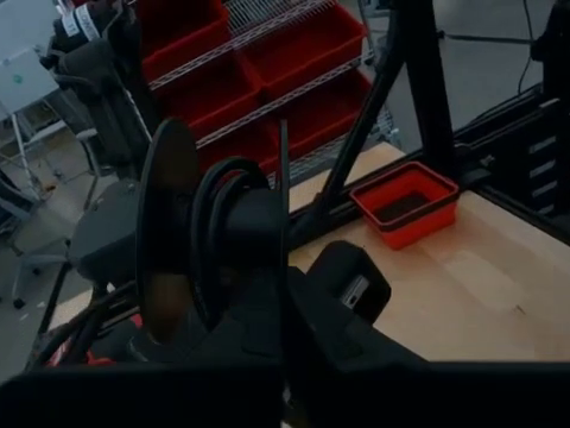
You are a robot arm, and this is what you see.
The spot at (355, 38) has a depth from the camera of 1.8m.
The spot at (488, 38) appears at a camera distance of 3.0m.
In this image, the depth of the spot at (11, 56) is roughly 3.5m.
